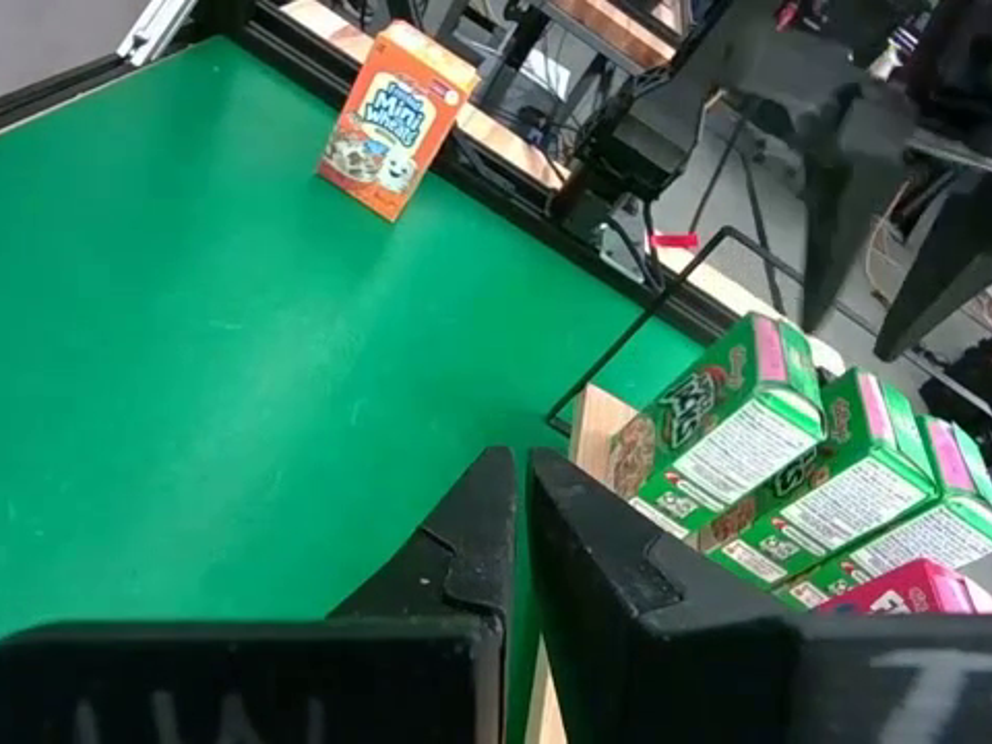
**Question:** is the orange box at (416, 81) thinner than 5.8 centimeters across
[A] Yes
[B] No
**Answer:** [B] No

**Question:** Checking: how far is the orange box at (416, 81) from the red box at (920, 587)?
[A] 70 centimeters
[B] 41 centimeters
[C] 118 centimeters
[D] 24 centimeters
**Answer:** [B] 41 centimeters

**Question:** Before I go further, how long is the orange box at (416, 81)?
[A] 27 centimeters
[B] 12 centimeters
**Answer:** [B] 12 centimeters

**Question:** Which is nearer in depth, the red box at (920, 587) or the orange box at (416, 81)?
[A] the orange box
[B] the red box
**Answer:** [B] the red box

